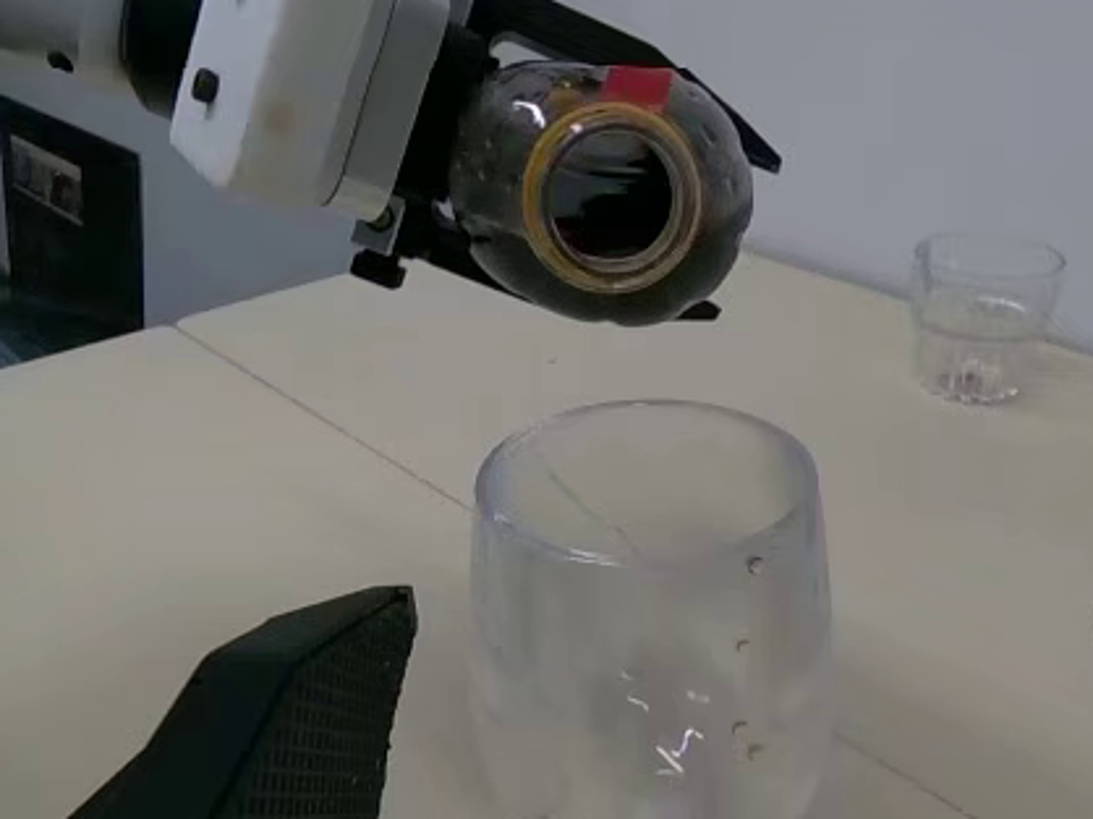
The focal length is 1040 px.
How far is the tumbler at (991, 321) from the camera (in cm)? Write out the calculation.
Physical size ≈ 7.5 cm
Endpoints: (910, 309), (1045, 329)
Size in the image = √((1045 − 910)² + (329 − 309)²) = 136 px
Depth = focal length × physical size / size in the image = 1040 × 7.5 / 136 = 57.4 cm
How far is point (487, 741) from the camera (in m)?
0.186
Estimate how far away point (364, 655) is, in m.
0.089
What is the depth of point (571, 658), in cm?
16.4
